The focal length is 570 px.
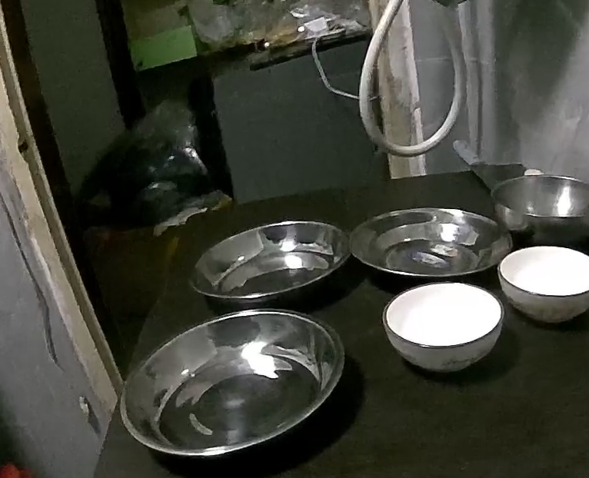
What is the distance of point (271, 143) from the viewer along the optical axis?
4.601ft

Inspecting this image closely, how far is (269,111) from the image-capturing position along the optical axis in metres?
1.369

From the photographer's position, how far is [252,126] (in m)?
1.384

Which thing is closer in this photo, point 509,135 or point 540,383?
point 540,383

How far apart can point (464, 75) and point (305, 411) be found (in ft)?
2.350

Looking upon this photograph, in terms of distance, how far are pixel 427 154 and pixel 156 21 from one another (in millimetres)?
1455

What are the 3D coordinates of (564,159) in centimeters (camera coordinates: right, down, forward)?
(31.3, -10.6, 61.8)

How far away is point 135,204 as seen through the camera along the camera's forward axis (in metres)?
1.934

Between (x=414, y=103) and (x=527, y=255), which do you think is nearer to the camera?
(x=527, y=255)

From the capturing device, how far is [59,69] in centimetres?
185.7

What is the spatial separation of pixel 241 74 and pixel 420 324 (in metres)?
1.055

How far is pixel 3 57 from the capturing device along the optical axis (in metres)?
0.961

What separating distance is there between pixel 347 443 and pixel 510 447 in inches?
4.12

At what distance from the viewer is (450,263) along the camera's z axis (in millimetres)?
539

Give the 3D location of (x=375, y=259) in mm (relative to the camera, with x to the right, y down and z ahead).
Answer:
(80, 20, 559)

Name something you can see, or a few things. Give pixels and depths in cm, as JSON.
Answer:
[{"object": "white hose", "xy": [367, 90], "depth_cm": 86.4}, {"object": "steel bowl", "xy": [554, 200], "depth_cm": 56.1}, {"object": "large steel plate", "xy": [234, 390], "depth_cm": 40.7}, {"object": "black table", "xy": [515, 469], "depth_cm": 29.5}, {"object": "doorway", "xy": [223, 24], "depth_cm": 201.7}]

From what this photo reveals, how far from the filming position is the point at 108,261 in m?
1.997

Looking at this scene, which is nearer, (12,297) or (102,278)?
(12,297)
